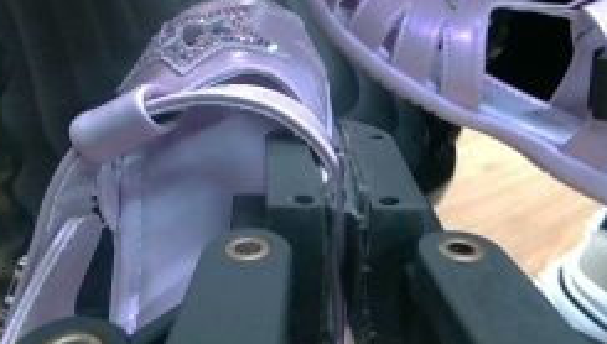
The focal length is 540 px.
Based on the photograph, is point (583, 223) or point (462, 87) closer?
point (462, 87)

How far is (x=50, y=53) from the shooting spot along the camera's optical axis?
242 mm

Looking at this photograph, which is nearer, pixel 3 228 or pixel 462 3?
pixel 3 228

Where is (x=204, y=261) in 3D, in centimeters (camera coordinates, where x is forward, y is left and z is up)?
(7.3, 1.4, -1.2)

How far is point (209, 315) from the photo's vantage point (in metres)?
0.063

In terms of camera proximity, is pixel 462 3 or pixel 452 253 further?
pixel 462 3

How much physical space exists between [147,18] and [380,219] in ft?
0.770

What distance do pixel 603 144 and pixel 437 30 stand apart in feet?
0.249

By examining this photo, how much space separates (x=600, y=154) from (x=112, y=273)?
0.602 feet

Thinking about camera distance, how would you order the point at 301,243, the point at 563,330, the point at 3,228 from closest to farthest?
1. the point at 563,330
2. the point at 301,243
3. the point at 3,228

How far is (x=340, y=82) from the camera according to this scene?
314mm

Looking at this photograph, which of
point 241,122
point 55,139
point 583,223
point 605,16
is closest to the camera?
point 241,122

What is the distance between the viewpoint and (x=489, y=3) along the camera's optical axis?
211 mm

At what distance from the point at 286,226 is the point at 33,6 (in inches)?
8.58

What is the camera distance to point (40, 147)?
22.2 centimetres

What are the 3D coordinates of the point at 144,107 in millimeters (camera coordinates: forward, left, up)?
(105, 31, 13)

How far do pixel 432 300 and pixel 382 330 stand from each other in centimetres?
1.8

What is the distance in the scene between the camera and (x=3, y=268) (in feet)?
0.542

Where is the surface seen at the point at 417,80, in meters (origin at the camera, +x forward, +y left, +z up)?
(0.213, -0.045, 0.036)

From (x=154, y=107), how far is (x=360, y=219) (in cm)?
4.7

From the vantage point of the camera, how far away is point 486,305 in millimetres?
65

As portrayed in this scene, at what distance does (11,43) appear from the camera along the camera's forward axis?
0.230m

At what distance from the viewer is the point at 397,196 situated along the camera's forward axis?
8.8 centimetres
